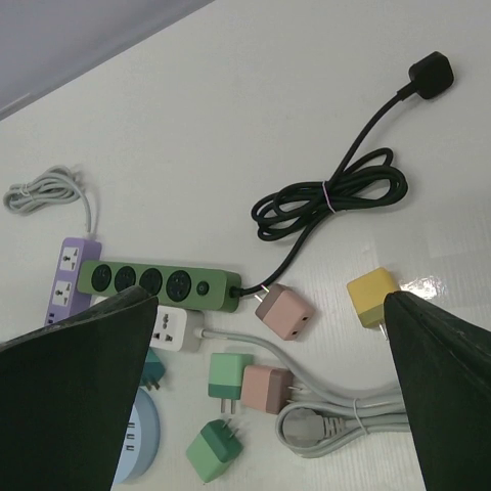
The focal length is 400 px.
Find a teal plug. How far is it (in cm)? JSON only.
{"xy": [213, 450], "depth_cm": 40.2}
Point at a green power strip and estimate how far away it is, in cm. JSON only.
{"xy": [192, 288], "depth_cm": 45.5}
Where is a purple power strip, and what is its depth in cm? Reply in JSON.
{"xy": [68, 301], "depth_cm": 54.9}
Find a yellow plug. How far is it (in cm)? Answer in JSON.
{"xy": [367, 291], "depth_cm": 36.5}
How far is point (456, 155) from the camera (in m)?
0.379
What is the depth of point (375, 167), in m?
0.390
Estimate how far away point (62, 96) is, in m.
0.720
